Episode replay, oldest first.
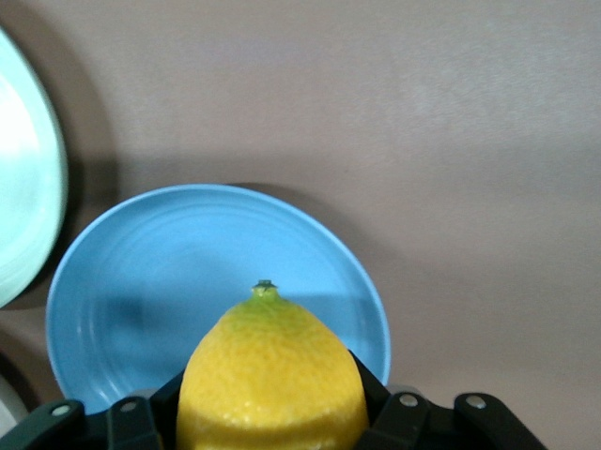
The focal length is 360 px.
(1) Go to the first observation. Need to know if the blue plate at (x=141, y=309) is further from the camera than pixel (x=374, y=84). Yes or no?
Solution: yes
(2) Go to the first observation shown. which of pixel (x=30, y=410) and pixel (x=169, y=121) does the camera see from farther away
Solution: pixel (x=30, y=410)
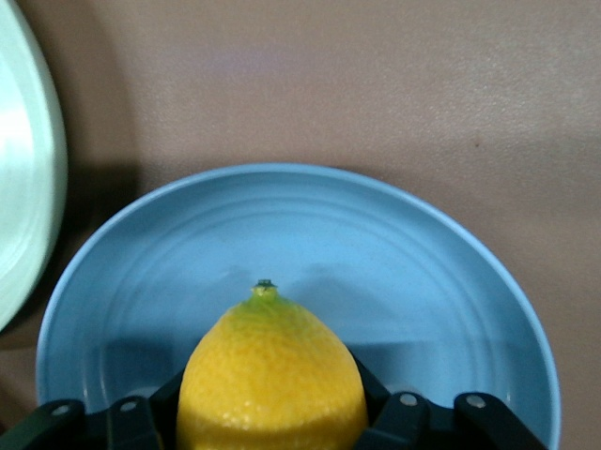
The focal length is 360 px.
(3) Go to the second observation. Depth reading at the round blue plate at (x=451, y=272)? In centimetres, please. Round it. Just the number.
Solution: 13
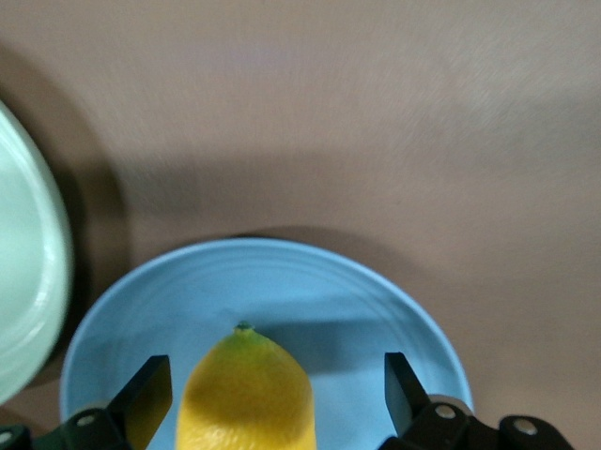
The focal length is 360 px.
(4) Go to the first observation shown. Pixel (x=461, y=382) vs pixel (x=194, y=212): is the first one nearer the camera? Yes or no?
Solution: no
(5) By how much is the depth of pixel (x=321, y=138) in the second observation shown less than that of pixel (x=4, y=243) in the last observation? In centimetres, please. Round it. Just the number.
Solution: 3
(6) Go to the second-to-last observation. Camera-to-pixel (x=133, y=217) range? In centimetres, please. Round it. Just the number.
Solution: 13
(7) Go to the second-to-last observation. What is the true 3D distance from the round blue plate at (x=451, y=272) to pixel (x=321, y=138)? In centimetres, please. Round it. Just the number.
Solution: 7
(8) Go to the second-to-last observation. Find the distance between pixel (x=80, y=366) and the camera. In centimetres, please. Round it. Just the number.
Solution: 15
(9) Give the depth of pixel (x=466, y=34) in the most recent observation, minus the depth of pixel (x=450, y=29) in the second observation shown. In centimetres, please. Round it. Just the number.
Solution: 2
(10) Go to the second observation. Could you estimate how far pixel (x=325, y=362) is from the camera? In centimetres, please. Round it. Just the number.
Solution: 11
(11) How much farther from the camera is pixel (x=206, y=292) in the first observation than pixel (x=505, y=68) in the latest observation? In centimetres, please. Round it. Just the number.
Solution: 7
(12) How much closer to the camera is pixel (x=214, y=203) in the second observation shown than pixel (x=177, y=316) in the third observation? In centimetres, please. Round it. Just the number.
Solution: 4
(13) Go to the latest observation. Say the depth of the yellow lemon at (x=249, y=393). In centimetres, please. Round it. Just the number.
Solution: 14
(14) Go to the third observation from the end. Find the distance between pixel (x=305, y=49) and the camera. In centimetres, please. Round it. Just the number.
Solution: 19
